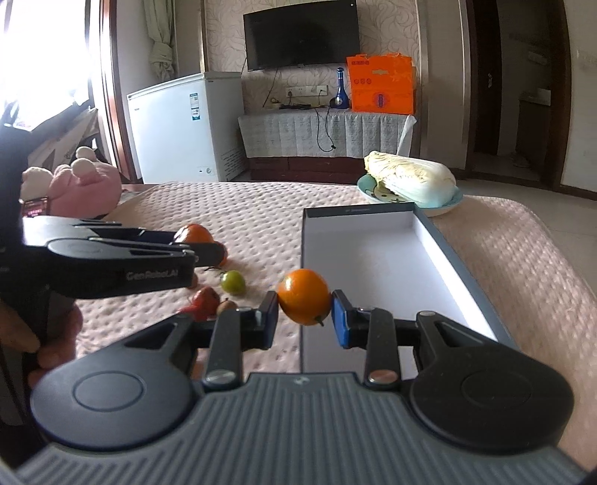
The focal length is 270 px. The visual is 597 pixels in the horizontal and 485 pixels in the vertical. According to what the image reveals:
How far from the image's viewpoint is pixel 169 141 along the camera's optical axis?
6.169ft

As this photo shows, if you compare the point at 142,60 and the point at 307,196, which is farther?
the point at 142,60

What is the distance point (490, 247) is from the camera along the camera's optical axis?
1.155ft

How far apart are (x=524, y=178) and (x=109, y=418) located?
287.6 cm

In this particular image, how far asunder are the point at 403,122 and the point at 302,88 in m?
0.936

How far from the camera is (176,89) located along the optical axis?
165.2cm

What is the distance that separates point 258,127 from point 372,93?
33.22 inches

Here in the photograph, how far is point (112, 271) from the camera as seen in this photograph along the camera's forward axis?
0.352ft

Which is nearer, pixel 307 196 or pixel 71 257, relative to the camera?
pixel 71 257

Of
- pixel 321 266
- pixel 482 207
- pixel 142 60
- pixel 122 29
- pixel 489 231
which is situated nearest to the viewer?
pixel 321 266

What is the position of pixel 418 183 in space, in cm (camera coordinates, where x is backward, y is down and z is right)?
(-43.8, -7.7, 19.7)

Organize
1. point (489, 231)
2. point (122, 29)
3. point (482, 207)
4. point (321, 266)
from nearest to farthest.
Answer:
point (321, 266), point (489, 231), point (482, 207), point (122, 29)

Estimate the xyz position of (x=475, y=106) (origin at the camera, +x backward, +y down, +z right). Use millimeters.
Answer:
(-1701, -963, 1354)

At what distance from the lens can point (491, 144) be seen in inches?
106.68

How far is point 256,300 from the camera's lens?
306 mm

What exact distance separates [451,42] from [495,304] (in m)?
2.139

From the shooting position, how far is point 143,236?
0.204 metres

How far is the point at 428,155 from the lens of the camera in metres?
1.988

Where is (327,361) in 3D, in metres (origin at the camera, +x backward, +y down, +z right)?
(-0.225, 0.118, 0.022)

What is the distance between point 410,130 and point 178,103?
160.3 cm

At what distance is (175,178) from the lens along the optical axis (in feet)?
6.678

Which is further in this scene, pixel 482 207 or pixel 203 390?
pixel 482 207

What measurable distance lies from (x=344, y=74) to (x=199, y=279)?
2.018 m
